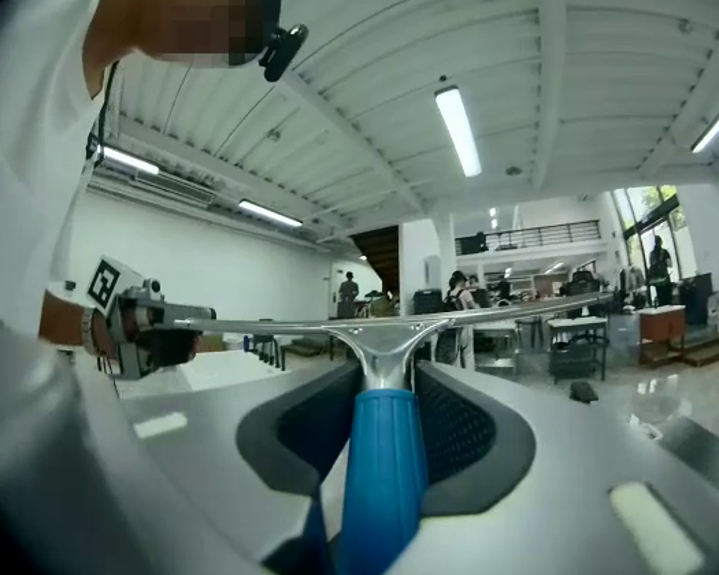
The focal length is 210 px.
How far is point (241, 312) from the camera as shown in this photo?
4130 mm

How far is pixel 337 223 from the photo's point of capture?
421.5 centimetres

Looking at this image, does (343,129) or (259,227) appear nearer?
(343,129)

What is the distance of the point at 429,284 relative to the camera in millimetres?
4494

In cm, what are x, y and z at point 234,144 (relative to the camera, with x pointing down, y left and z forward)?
(-164.1, 155.5, 199.2)

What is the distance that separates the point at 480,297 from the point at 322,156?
3.047 m

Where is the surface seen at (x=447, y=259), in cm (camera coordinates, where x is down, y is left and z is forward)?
(-43.1, -137.9, 305.3)

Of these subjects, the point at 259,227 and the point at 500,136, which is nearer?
the point at 500,136

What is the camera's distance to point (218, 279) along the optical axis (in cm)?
376.2

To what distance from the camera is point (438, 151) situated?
2.008 m

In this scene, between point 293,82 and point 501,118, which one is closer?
point 293,82

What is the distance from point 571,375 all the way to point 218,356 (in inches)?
162.80

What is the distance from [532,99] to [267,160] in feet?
10.069

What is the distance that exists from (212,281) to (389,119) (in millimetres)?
4029

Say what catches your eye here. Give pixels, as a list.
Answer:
- blue handle (382, 467)

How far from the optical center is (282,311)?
4.910 metres

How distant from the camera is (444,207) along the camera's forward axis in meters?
3.108

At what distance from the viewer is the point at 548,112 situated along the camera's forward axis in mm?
960
